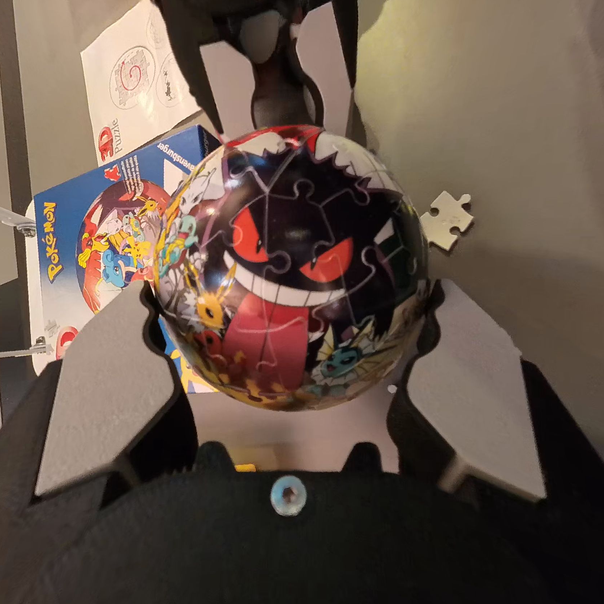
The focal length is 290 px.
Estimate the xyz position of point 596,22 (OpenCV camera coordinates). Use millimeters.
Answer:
(163, -156, 163)

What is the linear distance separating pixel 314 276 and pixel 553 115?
0.193 m

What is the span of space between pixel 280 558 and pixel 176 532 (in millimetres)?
16

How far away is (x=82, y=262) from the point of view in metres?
0.241

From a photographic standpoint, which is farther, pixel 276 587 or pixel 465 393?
pixel 465 393

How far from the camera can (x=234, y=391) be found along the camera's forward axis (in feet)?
0.353

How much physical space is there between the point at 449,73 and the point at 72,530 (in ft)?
0.885

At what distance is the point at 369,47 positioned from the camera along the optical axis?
20.6 cm

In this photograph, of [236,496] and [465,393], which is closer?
[236,496]

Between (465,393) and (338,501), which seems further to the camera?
(465,393)

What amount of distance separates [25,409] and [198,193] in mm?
75

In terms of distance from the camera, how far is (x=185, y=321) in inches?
3.85

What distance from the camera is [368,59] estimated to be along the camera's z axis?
0.206m

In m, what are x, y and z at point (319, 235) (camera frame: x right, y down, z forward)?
(0.005, -0.020, 0.086)

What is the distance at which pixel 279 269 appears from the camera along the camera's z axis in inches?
3.37

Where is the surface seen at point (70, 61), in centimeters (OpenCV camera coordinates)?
(-27.4, -28.5, 32.5)

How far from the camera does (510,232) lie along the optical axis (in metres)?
0.179

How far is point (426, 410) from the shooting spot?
2.70 inches

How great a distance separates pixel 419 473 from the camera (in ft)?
0.230

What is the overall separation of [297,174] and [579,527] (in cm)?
9.9

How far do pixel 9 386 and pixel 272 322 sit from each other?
48.6 centimetres
